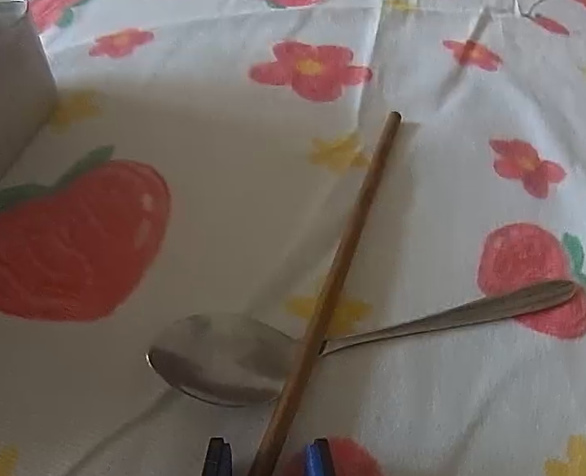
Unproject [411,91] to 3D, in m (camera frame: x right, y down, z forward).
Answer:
(0.057, -0.072, 0.231)

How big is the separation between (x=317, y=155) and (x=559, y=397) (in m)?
0.125

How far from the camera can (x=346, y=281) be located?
15.9 cm

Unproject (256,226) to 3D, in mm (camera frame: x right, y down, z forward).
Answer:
(-12, -4, 172)

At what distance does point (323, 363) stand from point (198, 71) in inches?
6.39

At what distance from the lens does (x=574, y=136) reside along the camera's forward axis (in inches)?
8.77

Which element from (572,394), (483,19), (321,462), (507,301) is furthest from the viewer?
(483,19)

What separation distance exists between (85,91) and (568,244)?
0.227m

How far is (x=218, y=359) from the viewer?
138 mm

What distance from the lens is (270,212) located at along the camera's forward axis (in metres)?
0.176

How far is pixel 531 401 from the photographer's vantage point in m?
0.135

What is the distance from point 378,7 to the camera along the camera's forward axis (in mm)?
293

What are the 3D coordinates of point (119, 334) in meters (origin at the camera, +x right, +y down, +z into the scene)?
(-0.053, 0.028, 0.144)

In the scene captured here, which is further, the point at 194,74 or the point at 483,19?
the point at 483,19

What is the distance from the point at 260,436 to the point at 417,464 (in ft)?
0.144

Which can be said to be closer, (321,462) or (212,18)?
(321,462)

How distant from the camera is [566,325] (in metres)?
0.152

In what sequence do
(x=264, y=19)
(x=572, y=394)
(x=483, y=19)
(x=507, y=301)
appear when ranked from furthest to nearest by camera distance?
(x=483, y=19) → (x=264, y=19) → (x=507, y=301) → (x=572, y=394)

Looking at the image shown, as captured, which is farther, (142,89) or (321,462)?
(142,89)

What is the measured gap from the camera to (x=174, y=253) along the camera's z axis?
0.539ft

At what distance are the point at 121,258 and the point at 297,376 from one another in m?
0.072

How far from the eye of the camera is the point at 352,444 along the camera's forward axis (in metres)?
0.125

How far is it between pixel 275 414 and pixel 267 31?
212 mm
